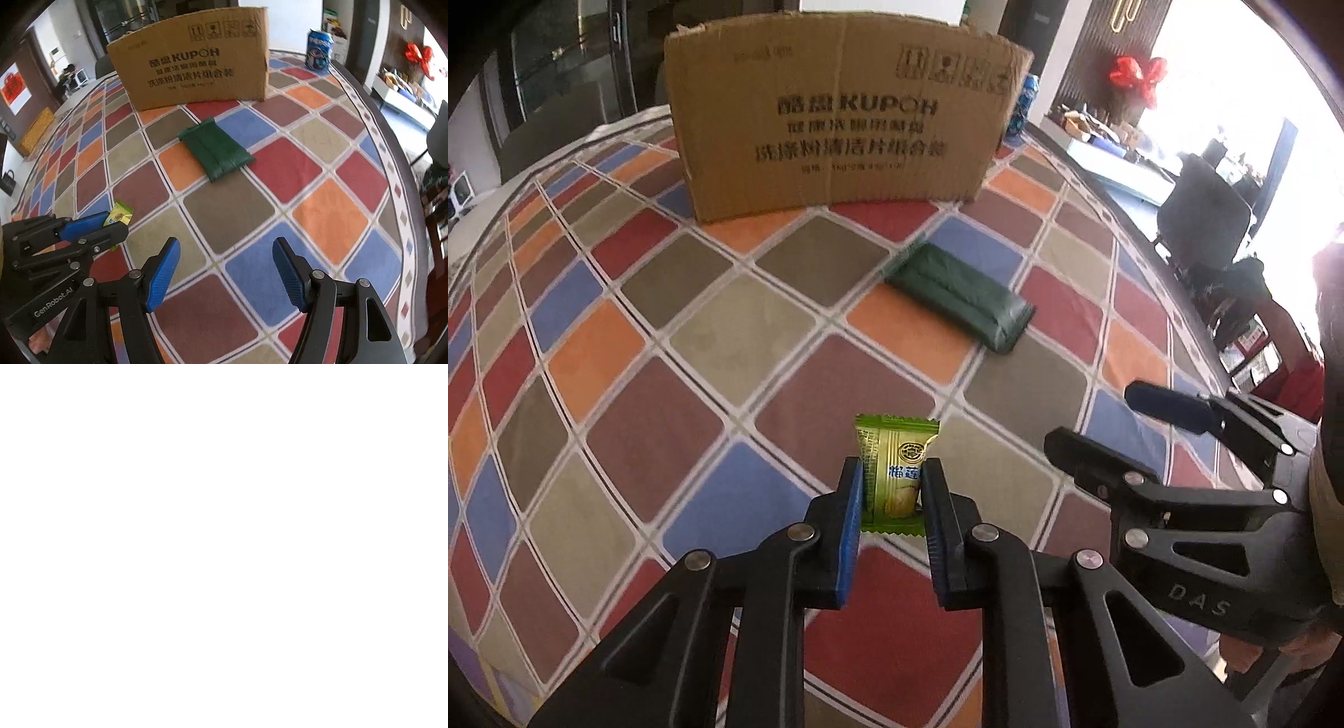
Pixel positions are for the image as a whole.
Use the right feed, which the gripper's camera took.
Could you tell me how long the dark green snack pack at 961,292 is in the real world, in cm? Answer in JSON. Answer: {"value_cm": 8.9}
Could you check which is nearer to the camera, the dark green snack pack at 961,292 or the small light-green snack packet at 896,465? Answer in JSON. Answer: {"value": "small light-green snack packet"}
